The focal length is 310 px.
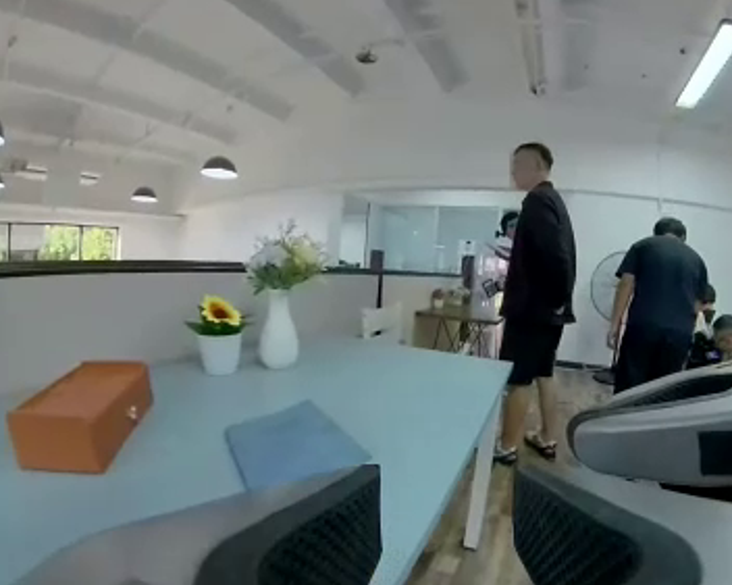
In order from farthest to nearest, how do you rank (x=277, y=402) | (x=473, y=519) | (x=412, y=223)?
(x=412, y=223) → (x=473, y=519) → (x=277, y=402)

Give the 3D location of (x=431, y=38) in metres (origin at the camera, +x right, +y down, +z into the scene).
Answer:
(0.563, -2.801, 2.902)

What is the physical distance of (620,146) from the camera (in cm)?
268.5

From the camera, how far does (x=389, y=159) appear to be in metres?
4.247

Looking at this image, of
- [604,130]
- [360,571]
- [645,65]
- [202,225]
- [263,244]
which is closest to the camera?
[360,571]

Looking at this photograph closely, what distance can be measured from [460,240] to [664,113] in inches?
122.56

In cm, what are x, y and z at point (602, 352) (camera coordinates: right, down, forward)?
(268.3, 68.8, 289.8)

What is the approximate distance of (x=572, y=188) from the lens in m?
3.025

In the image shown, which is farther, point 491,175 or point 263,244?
point 491,175

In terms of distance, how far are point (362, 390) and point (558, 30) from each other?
3588 mm

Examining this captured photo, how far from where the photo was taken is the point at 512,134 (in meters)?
3.363

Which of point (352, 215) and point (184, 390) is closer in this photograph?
point (184, 390)

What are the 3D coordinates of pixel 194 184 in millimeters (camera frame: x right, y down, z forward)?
(-3426, -2108, 5996)

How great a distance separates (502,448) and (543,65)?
377.3 centimetres

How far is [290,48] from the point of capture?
11.164 ft

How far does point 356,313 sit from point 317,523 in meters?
1.495

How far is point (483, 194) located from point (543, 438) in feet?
10.635

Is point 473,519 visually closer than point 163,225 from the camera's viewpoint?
Yes

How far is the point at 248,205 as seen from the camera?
569.8 cm

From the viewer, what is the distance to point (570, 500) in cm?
6.3

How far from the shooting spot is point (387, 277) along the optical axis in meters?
1.842

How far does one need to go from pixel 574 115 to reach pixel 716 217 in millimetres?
2093

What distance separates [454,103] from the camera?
3730mm
